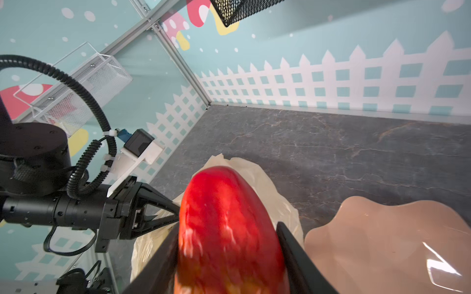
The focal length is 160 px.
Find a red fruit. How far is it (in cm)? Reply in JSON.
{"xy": [224, 198], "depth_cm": 8.1}
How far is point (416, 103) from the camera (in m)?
0.378
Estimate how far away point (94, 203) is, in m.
0.223
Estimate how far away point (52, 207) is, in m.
0.208
